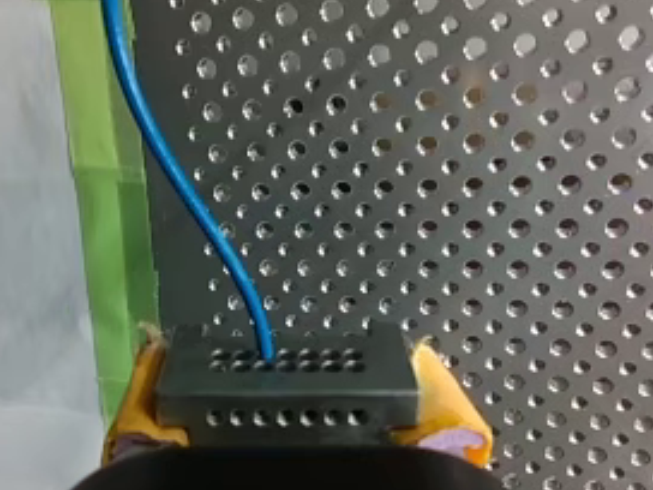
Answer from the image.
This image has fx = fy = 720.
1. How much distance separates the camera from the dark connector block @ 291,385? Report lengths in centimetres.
Roughly 11.9 centimetres from the viewpoint.
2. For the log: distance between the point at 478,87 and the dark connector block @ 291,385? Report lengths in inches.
My estimate is 9.1 inches.
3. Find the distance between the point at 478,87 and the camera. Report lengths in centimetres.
Somewhere near 31.9 centimetres.
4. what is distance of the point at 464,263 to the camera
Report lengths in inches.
I'd estimate 13.7 inches.
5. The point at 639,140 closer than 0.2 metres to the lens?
No.
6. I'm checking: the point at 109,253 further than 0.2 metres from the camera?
Yes.
